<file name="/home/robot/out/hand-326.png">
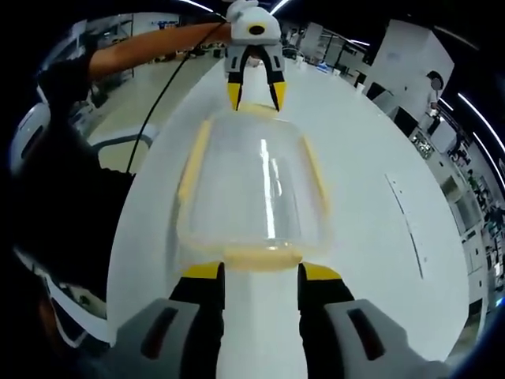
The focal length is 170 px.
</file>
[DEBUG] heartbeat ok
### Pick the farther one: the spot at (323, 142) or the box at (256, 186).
The spot at (323, 142)

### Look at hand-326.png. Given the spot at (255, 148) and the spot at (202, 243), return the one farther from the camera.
The spot at (255, 148)

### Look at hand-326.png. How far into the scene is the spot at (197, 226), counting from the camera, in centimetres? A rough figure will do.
20 cm

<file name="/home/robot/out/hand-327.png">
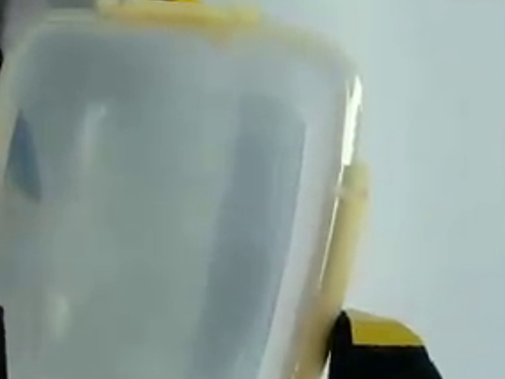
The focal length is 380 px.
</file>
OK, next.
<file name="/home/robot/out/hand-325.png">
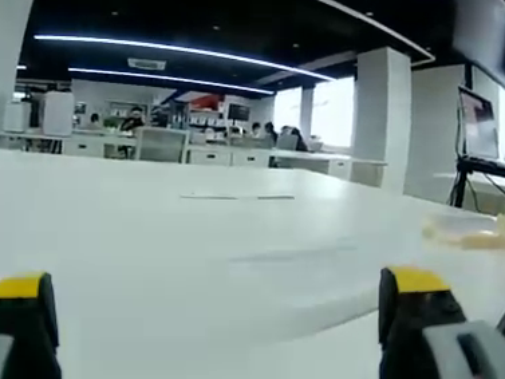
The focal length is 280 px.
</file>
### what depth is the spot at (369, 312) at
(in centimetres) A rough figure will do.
23 cm

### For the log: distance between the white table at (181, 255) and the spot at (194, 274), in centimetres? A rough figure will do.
5 cm

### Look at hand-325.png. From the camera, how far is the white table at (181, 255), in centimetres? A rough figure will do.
32 cm

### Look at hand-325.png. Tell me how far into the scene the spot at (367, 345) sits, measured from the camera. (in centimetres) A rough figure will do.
18 cm

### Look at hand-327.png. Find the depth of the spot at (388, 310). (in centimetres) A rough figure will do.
20 cm

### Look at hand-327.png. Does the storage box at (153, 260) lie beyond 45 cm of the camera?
No

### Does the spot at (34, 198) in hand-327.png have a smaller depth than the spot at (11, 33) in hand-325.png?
Yes

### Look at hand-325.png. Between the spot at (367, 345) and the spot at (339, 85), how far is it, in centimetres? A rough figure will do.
616 cm

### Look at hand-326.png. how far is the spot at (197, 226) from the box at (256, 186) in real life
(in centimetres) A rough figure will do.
11 cm

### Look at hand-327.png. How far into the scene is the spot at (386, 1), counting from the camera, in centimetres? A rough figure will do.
21 cm

